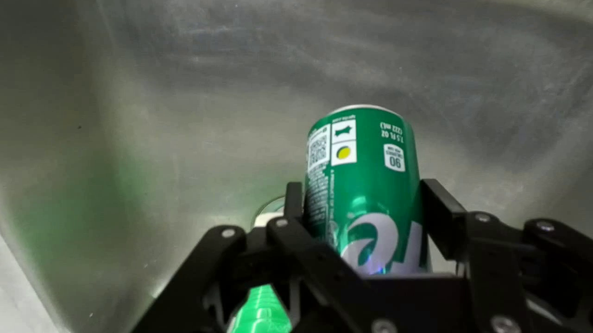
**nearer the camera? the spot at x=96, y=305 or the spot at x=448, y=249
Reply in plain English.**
When the spot at x=96, y=305 and the spot at x=448, y=249 are compared by distance to the camera, the closer is the spot at x=448, y=249.

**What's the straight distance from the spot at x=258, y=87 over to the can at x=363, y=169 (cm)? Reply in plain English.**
The straight-line distance between the spot at x=258, y=87 and the can at x=363, y=169 is 13.7 cm.

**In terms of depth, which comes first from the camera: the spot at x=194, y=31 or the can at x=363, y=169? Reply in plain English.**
Of the two, the spot at x=194, y=31 and the can at x=363, y=169, the one nearest the camera is the can at x=363, y=169.

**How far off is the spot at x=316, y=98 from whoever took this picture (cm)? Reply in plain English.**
The camera is separated from the spot at x=316, y=98 by 25.5 cm.

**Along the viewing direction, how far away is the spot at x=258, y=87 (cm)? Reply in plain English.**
The depth at the spot at x=258, y=87 is 25.1 cm.

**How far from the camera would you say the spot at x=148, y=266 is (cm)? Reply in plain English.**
Relative to the camera, the spot at x=148, y=266 sits at a depth of 37.3 cm.

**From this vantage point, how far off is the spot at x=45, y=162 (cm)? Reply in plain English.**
Measured from the camera, the spot at x=45, y=162 is 19.7 cm away.

